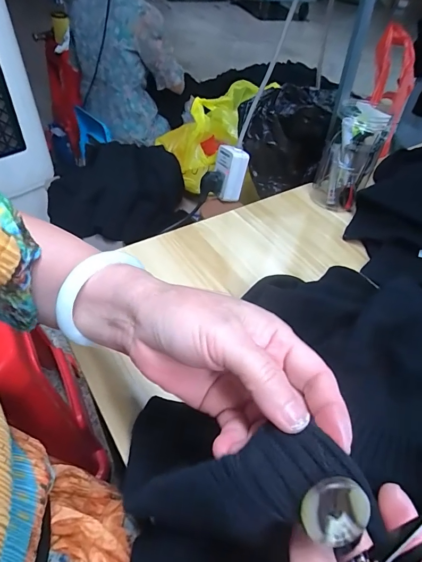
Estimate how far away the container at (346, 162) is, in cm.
57.7
